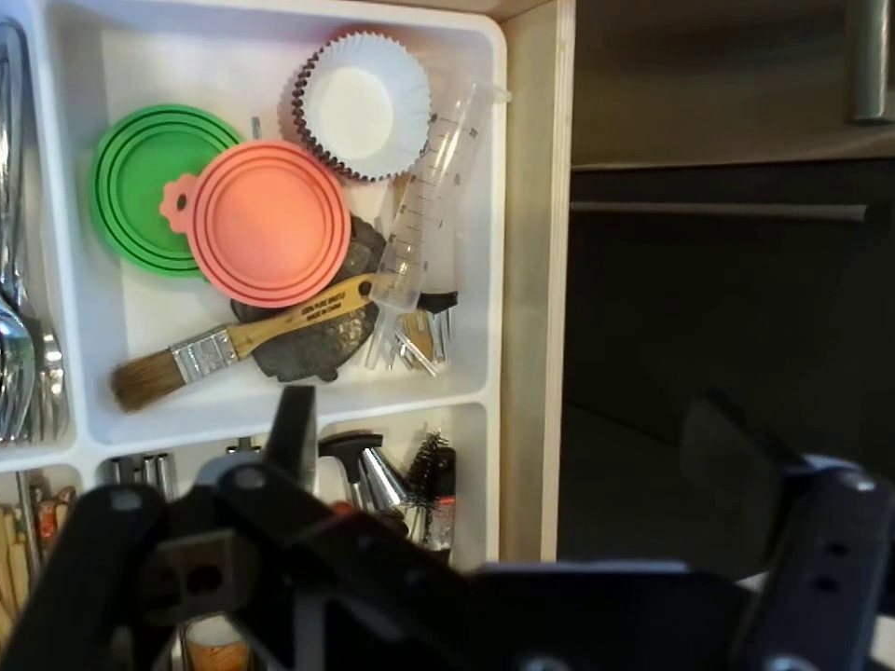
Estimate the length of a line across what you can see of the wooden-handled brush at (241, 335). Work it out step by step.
Actual size ~ 15.9 cm
Endpoints: (115, 394), (372, 276)
Size in pixels = sqrt((372 - 115)**2 + (394 - 276)**2) = 283 px
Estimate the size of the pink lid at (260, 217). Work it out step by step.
Actual size ~ 9.0 cm
Endpoints: (223, 153), (307, 297)
Size in pixels = sqrt((307 - 223)**2 + (297 - 153)**2) = 167 px
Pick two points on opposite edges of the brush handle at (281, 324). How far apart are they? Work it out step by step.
Actual size ~ 8.8 cm
Endpoints: (231, 344), (369, 290)
Size in pixels = sqrt((369 - 231)**2 + (344 - 290)**2) = 148 px
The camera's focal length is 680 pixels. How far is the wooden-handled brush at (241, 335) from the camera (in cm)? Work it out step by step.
Distance from the camera = focal length * actual size / size in pixels = 680 * 15.9 / 283 = 38.2 cm
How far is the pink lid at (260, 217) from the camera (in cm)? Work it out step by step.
Distance from the camera = focal length * actual size / size in pixels = 680 * 9.0 / 167 = 36.6 cm
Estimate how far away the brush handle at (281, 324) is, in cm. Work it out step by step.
Distance from the camera = focal length * actual size / size in pixels = 680 * 8.8 / 148 = 40.4 cm
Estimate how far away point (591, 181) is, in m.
0.789
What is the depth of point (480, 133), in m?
0.389
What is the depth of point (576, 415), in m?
0.854
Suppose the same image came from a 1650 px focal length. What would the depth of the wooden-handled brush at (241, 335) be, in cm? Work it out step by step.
Distance from the camera = focal length * actual size / size in pixels = 1650 * 15.9 / 283 = 92.7 cm
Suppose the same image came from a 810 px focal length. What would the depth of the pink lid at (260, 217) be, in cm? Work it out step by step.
Distance from the camera = focal length * actual size / size in pixels = 810 * 9.0 / 167 = 43.7 cm
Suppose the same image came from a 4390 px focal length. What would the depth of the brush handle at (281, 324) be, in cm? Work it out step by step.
Distance from the camera = focal length * actual size / size in pixels = 4390 * 8.8 / 148 = 261.0 cm
